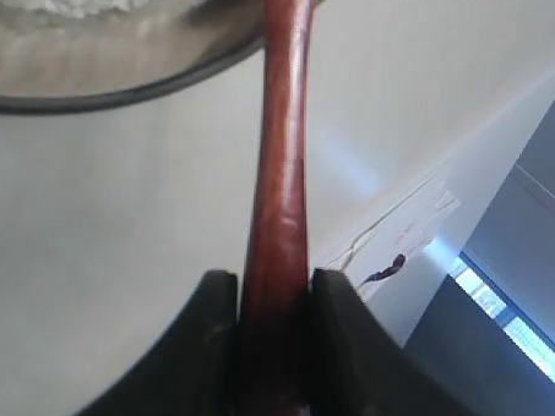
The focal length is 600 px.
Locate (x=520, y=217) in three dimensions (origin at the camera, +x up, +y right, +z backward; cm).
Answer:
(-2.0, 56.4, -141.7)

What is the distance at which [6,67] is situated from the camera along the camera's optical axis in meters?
0.101

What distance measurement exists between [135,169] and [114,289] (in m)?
0.097

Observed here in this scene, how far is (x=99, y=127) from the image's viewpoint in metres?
0.220

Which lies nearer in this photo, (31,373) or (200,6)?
(200,6)

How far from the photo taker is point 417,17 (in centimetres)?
32.7

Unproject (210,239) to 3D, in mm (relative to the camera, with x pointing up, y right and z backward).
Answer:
(-18, -40, -360)

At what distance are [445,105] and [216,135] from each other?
260 mm

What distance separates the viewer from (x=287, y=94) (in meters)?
0.104

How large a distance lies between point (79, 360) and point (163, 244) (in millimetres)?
97

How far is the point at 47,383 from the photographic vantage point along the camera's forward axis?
1.170ft

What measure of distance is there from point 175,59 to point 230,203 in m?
0.221

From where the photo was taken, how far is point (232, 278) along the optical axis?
113 mm

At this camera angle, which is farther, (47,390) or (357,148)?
(357,148)

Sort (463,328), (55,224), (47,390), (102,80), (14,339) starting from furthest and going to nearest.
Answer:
(463,328) → (47,390) → (14,339) → (55,224) → (102,80)

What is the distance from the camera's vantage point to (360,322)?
0.316ft

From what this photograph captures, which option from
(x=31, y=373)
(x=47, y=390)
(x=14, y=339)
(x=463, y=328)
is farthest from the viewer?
(x=463, y=328)

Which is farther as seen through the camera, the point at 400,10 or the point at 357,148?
the point at 357,148

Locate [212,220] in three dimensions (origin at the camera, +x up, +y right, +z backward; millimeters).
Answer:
(-7, -37, -344)

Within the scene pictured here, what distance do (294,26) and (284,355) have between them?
2.23 inches

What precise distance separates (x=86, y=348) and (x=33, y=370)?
32 millimetres

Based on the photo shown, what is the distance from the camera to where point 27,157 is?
0.207 metres

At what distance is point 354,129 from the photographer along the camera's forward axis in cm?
38.3
